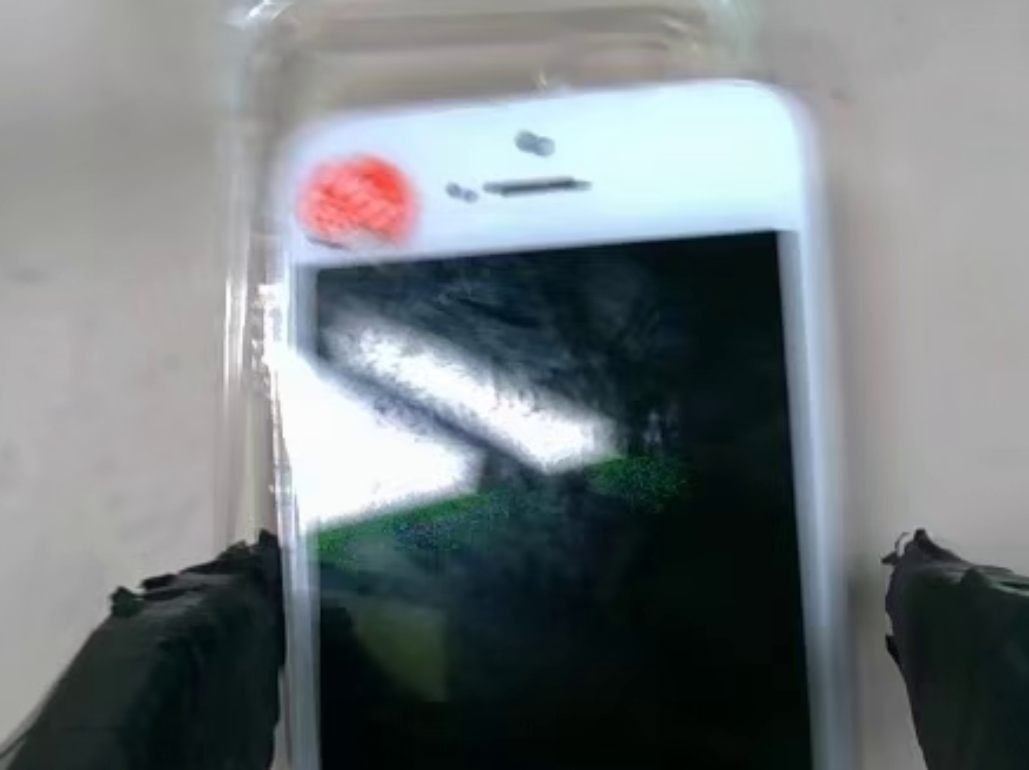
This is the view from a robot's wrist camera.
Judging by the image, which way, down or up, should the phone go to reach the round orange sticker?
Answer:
Up.
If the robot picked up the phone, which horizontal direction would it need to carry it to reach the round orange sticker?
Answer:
Left.
